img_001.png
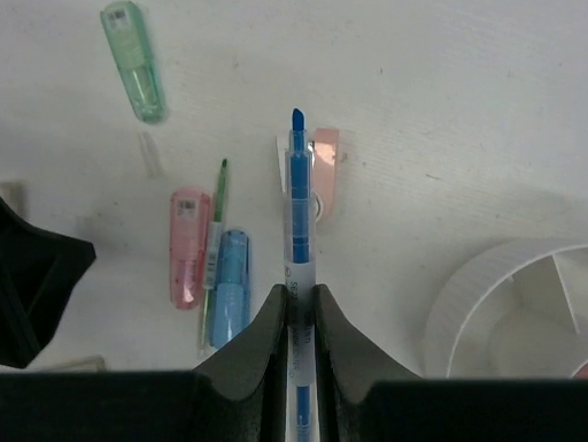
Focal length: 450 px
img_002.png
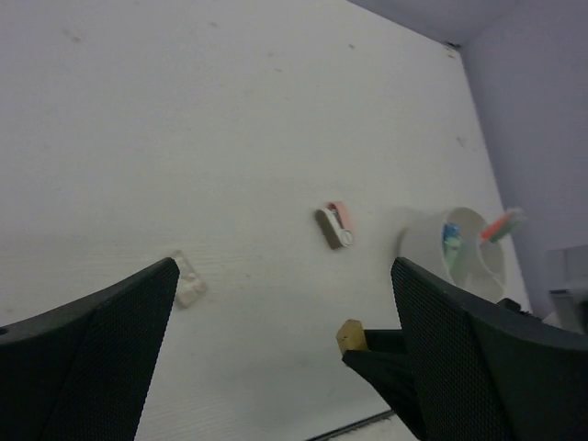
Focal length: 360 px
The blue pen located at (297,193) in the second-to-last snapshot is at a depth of 13.2 centimetres.
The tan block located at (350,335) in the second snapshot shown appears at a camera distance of 27.5 centimetres.
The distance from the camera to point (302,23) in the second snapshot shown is 58.7 centimetres.
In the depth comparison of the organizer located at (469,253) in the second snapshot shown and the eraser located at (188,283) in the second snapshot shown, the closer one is the eraser.
